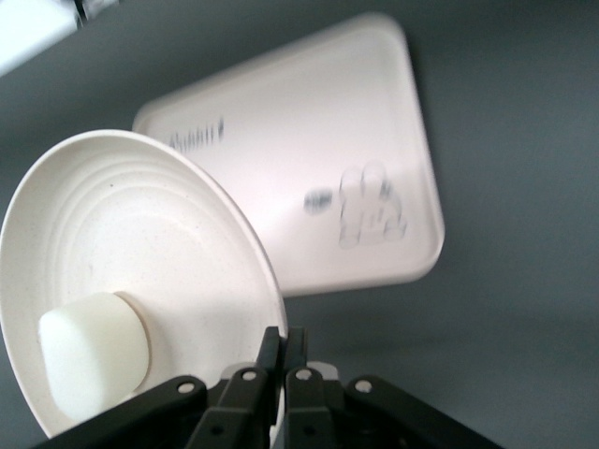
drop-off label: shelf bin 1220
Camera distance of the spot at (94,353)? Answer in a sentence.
In camera coordinates, the spot at (94,353) has a depth of 0.174 m.
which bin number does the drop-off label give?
bin 1220
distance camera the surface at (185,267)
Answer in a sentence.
The range from the camera to the surface at (185,267) is 0.178 m.
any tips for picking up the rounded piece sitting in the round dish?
Close the gripper gently around its sides in case it's soft, and keep clear of the dish rim.
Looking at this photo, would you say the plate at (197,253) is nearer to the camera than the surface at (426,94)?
yes
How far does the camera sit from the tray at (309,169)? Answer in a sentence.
Along the camera's viewing axis, the tray at (309,169) is 0.339 m out.
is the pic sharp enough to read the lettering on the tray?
Not really, the image is a bit soft and the lettering is blurry.
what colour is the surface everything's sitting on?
dark grey
